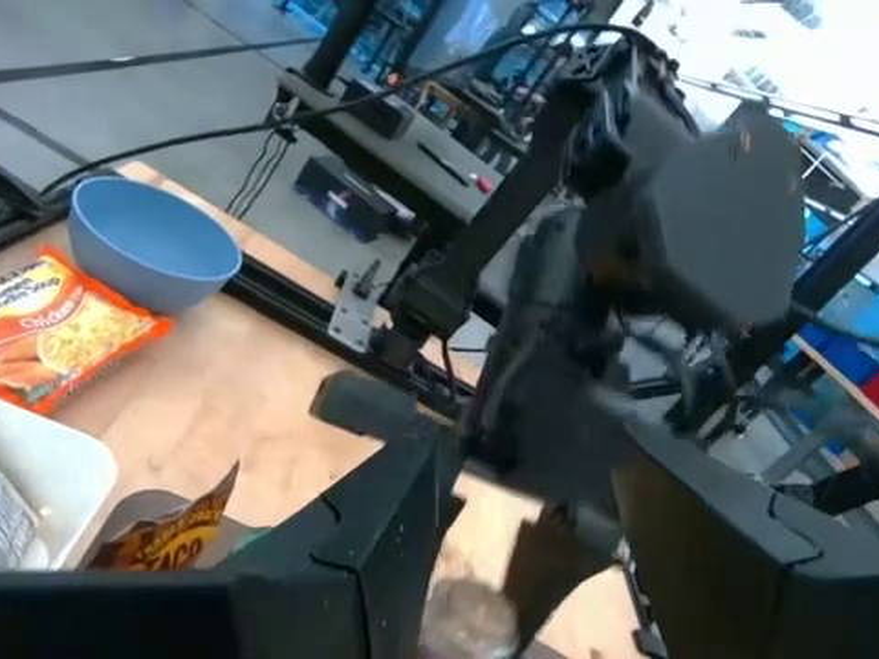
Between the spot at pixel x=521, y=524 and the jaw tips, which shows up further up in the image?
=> the jaw tips
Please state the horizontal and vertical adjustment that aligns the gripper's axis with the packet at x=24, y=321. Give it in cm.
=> left by 32.3 centimetres, down by 7.7 centimetres
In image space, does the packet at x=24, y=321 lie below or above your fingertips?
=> above
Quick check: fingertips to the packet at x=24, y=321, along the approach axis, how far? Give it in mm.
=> about 295 millimetres
